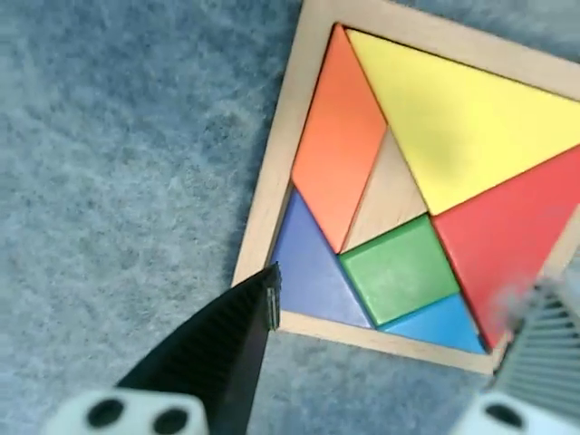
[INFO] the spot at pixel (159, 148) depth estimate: 14.4 centimeters.
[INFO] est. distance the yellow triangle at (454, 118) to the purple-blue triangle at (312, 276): 7.4 centimeters.
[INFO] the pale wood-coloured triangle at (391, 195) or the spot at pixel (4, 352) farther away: The spot at pixel (4, 352).
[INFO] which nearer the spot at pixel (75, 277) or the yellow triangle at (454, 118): The yellow triangle at (454, 118).
